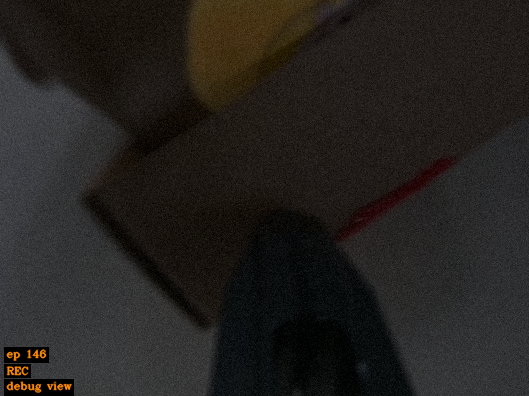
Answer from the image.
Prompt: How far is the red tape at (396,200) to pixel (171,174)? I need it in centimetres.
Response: I'd say 7.0 cm.

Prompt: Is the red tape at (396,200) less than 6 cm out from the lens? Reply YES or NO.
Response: NO

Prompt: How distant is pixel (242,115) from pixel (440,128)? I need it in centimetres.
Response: Around 5.9 cm, point to point.

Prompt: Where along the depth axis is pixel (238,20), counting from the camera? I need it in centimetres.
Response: It's roughly 12.3 cm from the lens.

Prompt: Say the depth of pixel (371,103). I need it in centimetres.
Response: Close to 9.2 cm.

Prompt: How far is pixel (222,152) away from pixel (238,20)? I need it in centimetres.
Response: Somewhere around 6.4 cm.

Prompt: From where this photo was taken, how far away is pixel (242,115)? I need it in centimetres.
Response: 9.0 cm from the camera.

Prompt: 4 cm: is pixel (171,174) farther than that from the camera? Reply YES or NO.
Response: YES

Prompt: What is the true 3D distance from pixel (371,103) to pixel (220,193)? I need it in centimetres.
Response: The distance is about 5.0 cm.

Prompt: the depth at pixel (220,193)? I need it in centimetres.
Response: I'd estimate 9.4 cm.

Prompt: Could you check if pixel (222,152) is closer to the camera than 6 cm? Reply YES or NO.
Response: NO

